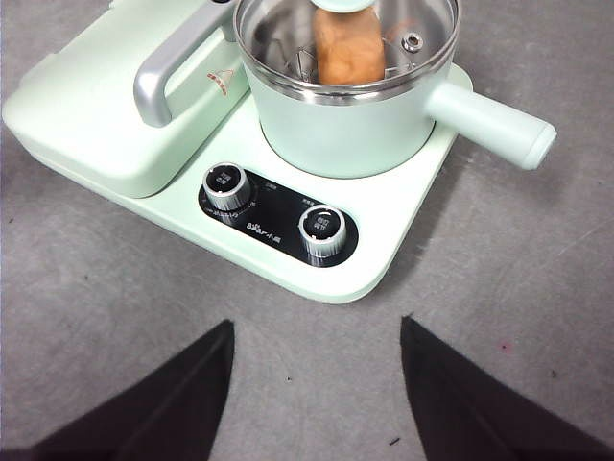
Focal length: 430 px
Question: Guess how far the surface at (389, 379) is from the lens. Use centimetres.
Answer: 32.1

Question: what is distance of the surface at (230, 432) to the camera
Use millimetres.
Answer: 311

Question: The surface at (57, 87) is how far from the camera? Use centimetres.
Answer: 37.1

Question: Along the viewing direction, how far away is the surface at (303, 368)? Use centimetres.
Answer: 32.9

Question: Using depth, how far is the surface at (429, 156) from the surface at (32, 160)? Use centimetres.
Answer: 40.5

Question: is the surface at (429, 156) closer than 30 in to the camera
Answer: yes

